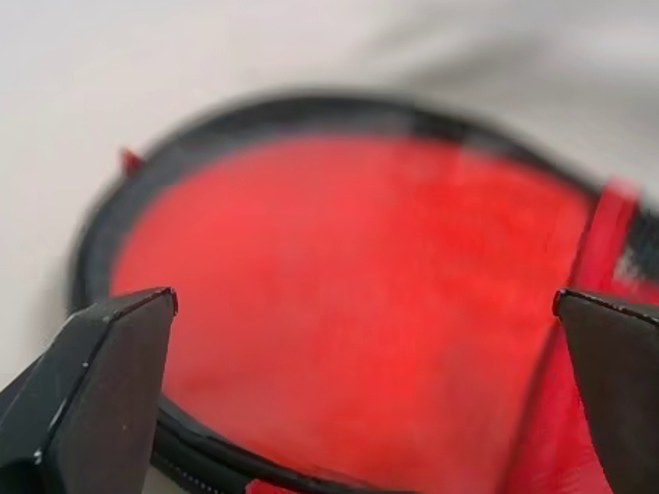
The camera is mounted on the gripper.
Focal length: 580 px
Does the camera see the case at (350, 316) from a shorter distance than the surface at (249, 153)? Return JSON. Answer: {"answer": true}
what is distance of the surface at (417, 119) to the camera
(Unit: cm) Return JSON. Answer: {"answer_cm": 24.5}
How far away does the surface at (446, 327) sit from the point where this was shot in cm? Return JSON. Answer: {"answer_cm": 17.2}
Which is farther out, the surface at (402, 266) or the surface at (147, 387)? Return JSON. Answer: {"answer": "surface at (402, 266)"}
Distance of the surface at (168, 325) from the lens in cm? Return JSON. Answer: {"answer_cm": 10.1}
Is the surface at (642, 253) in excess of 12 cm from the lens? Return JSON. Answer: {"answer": true}
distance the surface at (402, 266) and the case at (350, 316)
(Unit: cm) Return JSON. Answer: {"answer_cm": 2.8}
